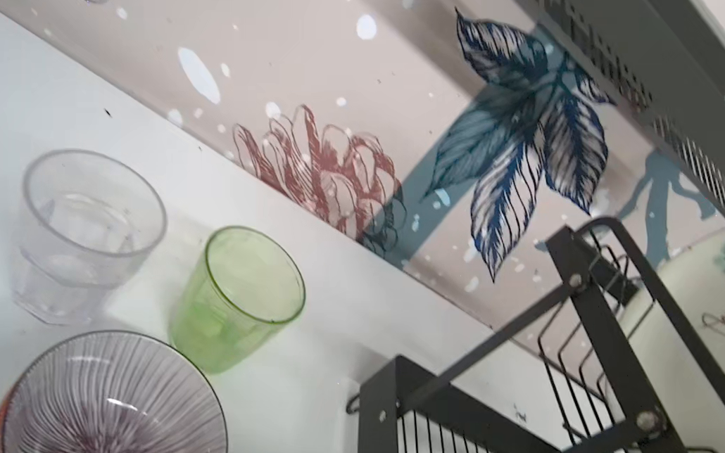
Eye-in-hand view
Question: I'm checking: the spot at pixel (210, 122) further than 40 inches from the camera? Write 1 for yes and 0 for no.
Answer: 0

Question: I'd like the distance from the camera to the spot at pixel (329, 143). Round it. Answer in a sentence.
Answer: The spot at pixel (329, 143) sits about 24 inches away.

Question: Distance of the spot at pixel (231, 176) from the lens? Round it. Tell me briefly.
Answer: About 22 inches from the camera.

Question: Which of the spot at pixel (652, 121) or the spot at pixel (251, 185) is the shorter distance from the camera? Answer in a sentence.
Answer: I'd say the spot at pixel (652, 121).

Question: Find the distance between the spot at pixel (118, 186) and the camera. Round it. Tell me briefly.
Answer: Somewhere near 13 inches.

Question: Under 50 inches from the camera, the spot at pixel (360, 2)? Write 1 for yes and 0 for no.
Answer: 1

